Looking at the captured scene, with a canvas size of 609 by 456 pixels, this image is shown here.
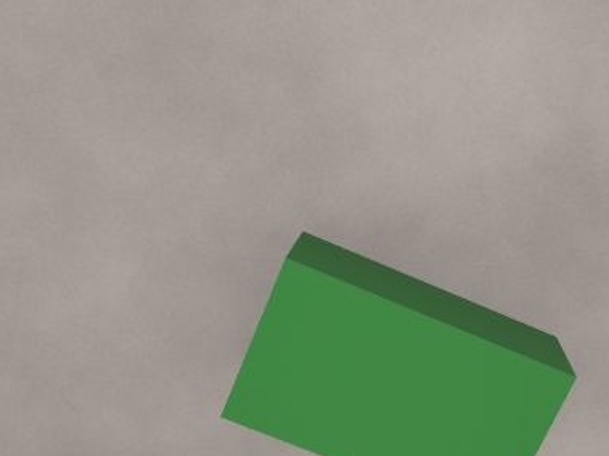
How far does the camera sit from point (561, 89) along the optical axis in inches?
6.57

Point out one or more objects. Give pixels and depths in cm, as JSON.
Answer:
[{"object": "block", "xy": [399, 379], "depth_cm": 16.4}]

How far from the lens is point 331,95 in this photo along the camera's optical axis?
17.6 centimetres

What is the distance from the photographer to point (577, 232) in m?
0.174

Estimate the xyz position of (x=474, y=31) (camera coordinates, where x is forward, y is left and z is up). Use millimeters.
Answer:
(167, -41, 47)

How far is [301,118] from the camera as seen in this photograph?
0.179 meters

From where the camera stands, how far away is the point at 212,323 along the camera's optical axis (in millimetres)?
195

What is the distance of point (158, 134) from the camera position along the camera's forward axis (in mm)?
185

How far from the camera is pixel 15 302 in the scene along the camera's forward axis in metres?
0.202

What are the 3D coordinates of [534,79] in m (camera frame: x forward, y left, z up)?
(0.167, -0.056, 0.036)

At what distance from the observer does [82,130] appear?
188mm
